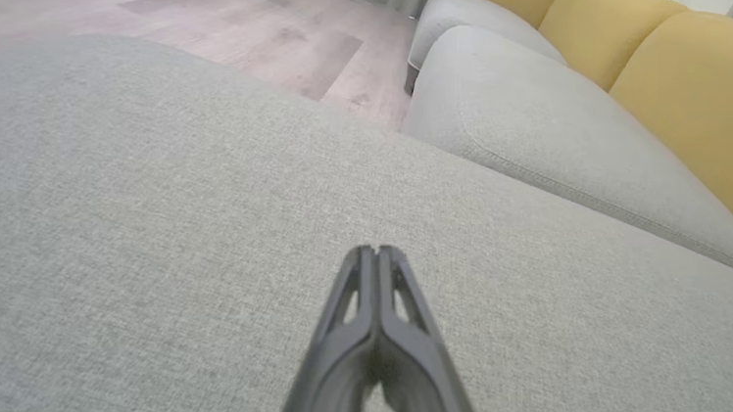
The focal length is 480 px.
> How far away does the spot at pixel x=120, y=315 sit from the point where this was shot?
18 centimetres
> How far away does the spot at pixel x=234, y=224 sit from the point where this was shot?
25 centimetres
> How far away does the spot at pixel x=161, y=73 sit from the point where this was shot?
39 centimetres
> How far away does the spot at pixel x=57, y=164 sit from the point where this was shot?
24 centimetres
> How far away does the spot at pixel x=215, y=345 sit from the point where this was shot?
19 centimetres
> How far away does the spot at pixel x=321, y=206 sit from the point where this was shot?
29 centimetres
